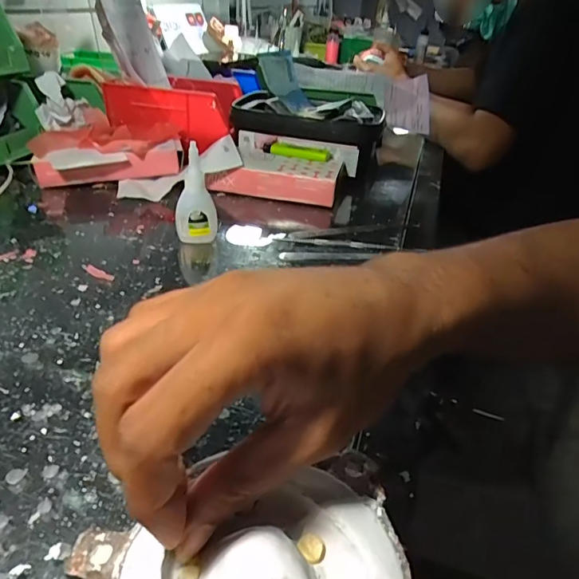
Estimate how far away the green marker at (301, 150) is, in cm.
55.0
